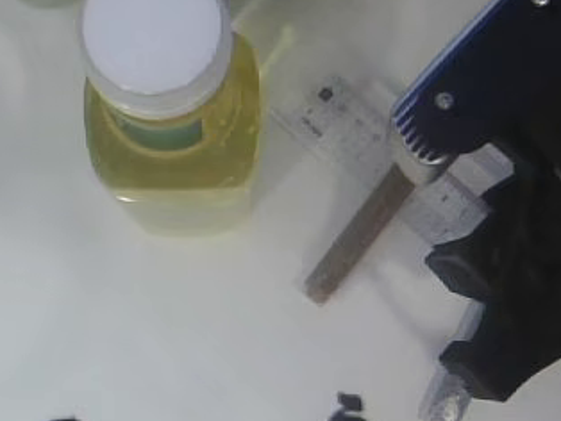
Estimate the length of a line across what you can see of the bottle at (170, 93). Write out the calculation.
Real span ~ 5.9 cm
Endpoints: (86, 100), (260, 87)
Span in pixels = sqrt((260 - 86)**2 + (100 - 87)**2) = 174 px
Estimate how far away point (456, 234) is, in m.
0.417
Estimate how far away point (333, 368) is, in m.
0.414
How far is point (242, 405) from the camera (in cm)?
41.4
